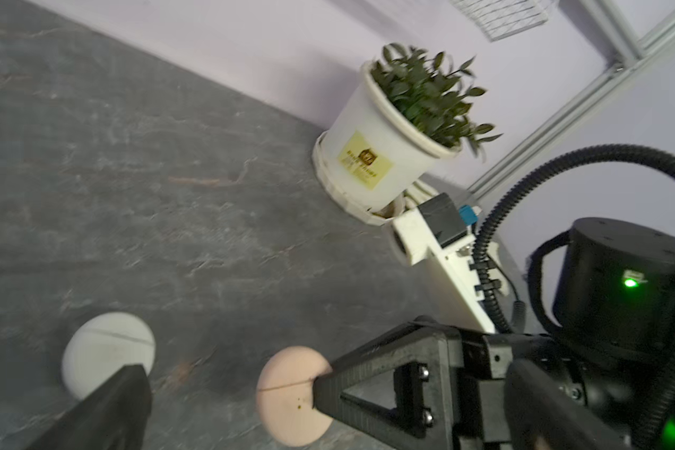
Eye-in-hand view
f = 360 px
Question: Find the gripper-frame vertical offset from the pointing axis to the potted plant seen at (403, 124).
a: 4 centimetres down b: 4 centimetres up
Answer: a

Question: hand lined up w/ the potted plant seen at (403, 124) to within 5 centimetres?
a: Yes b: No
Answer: b

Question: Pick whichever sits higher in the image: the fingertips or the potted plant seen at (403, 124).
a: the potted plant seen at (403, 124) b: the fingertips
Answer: a

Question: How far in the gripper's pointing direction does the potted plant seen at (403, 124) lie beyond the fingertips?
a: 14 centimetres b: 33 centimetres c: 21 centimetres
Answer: b

